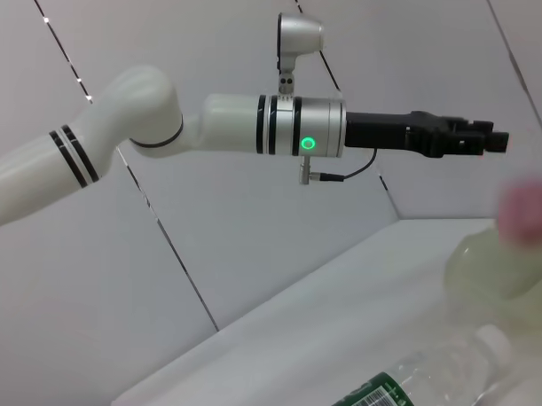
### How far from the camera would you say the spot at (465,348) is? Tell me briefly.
The spot at (465,348) is at a depth of 425 millimeters.

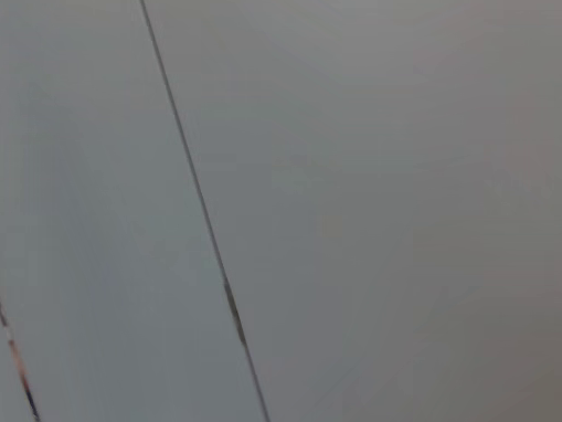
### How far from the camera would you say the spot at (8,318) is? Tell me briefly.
The spot at (8,318) is at a depth of 757 millimeters.

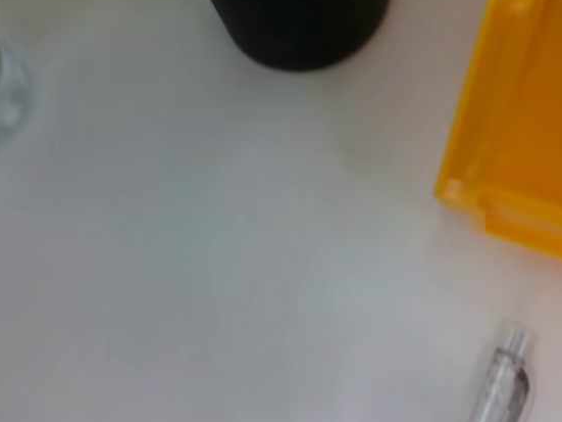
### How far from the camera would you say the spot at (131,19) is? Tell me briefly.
The spot at (131,19) is at a depth of 321 millimeters.

